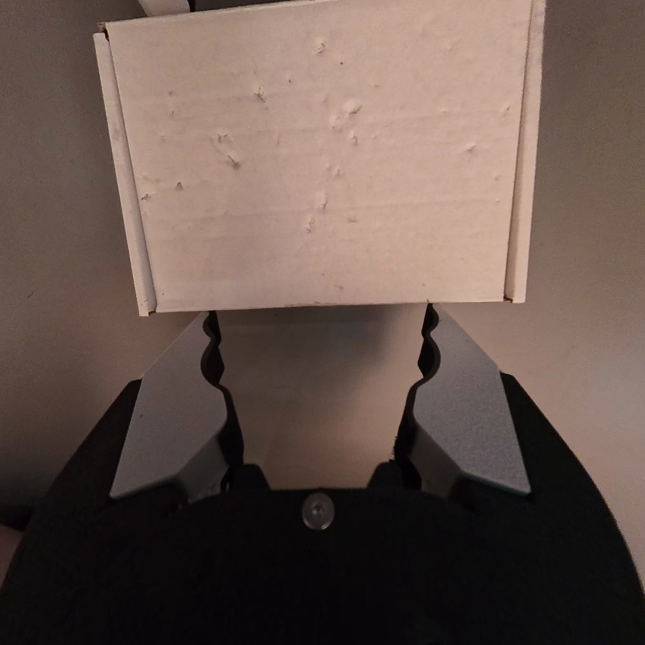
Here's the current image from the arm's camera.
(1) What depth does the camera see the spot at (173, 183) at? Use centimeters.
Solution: around 10.6 centimeters
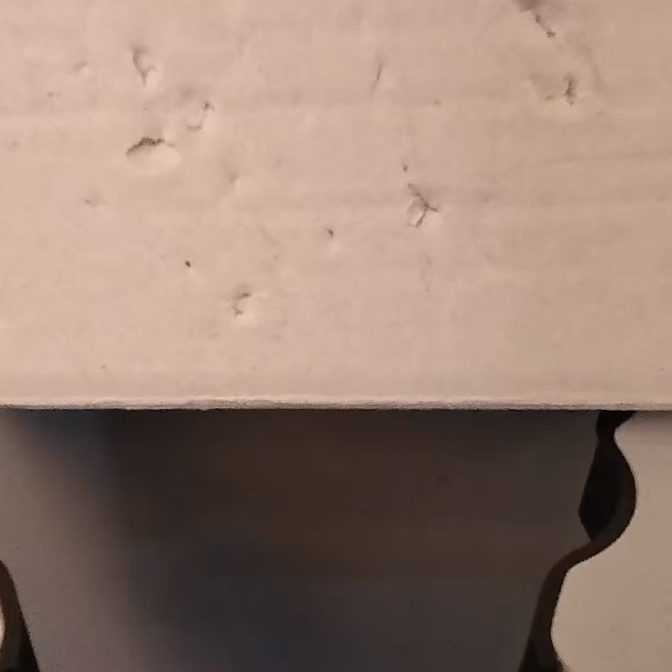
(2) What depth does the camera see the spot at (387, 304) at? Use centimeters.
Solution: around 9.3 centimeters
